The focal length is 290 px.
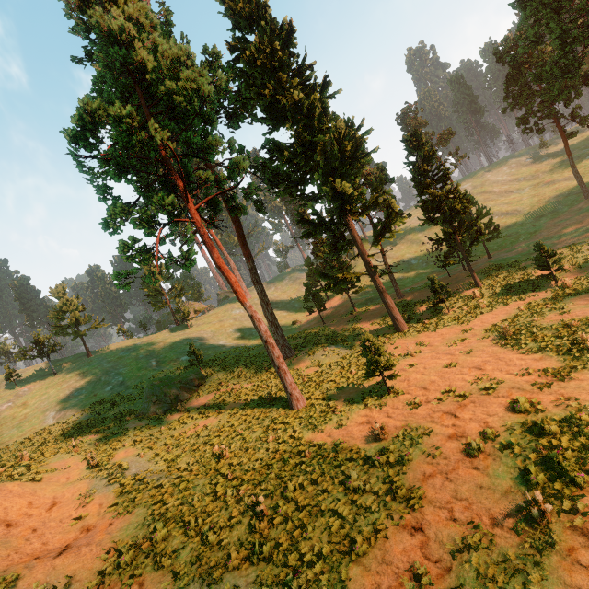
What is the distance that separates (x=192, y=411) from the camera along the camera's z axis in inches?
885

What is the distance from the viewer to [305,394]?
1961 cm

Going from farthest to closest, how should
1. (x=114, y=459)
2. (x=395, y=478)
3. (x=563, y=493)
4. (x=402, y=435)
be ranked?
(x=114, y=459) → (x=402, y=435) → (x=395, y=478) → (x=563, y=493)

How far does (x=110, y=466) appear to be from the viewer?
16.0 meters

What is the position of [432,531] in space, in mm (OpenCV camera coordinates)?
(3792, 6532, 8117)

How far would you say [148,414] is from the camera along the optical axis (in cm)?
2495

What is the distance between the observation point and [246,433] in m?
17.0

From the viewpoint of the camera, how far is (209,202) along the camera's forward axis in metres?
21.7

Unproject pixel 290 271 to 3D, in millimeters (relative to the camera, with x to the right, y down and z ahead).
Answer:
(-1089, -6171, 77438)

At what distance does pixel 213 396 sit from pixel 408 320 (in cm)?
1894

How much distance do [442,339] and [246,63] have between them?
2667 centimetres

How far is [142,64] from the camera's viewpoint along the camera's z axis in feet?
60.2

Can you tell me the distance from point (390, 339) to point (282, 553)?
1928 cm

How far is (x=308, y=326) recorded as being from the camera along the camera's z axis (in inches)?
1694

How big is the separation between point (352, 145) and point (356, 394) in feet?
60.3

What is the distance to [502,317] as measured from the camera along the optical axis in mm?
20859

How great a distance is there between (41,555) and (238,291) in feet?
44.0

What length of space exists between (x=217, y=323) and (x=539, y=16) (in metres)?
55.3

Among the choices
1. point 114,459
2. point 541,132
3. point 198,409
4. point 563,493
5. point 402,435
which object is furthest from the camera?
point 541,132

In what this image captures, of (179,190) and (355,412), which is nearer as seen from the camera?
(355,412)

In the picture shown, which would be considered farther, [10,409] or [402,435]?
[10,409]

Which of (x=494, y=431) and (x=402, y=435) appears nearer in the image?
(x=494, y=431)

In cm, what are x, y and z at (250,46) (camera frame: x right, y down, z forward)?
(-355, -2015, 2392)
